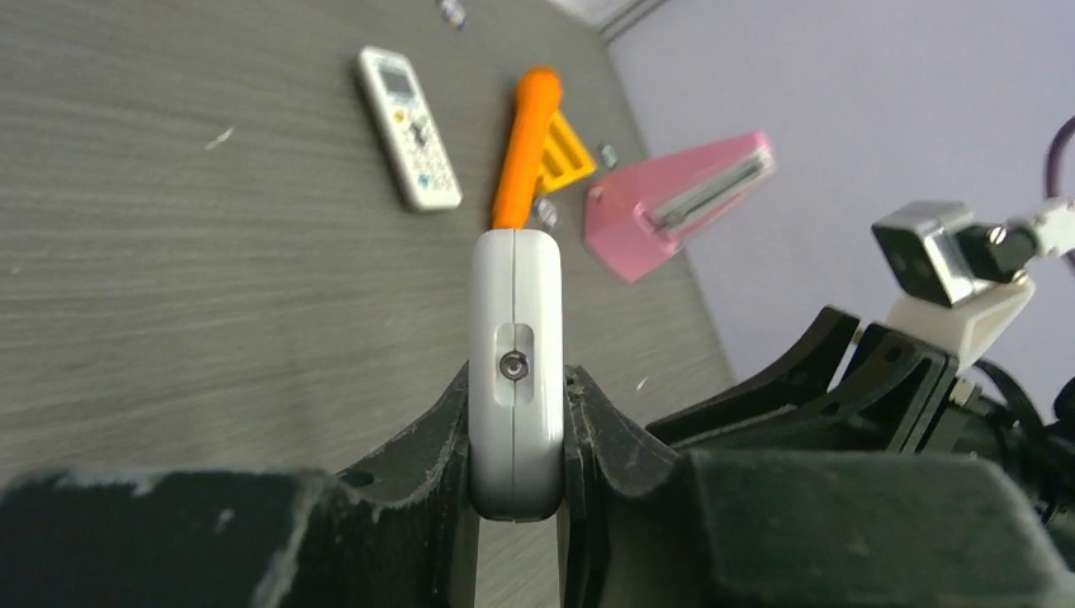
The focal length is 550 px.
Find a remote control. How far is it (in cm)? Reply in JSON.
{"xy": [424, 171], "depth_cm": 41.1}
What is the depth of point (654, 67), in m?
0.90
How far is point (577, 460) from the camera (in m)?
0.09
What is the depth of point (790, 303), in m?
0.80
